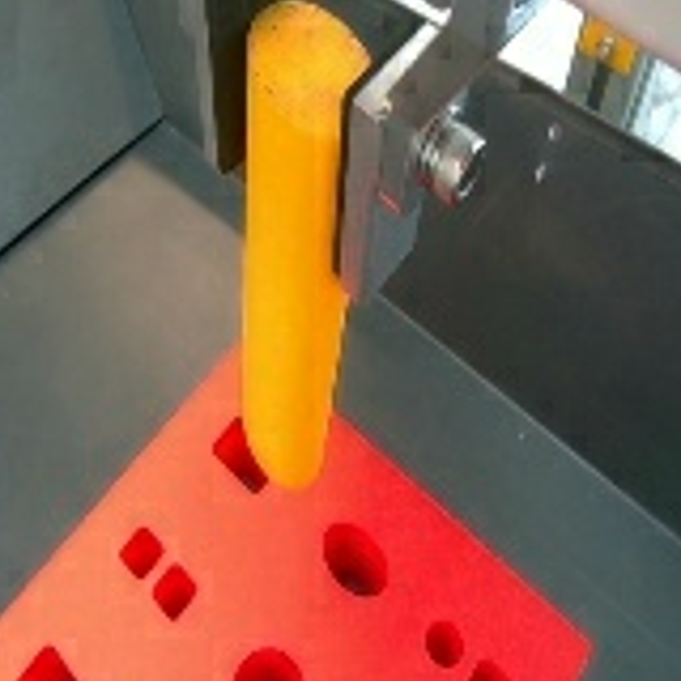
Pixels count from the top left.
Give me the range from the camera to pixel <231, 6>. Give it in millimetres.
133 millimetres.
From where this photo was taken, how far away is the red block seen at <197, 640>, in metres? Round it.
0.32 metres.
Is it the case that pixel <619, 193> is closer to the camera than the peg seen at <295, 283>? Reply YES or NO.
NO.
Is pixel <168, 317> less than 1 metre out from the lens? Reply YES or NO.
YES.
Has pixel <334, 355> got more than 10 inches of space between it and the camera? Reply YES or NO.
NO.
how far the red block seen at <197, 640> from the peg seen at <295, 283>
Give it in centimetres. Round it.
22 centimetres.
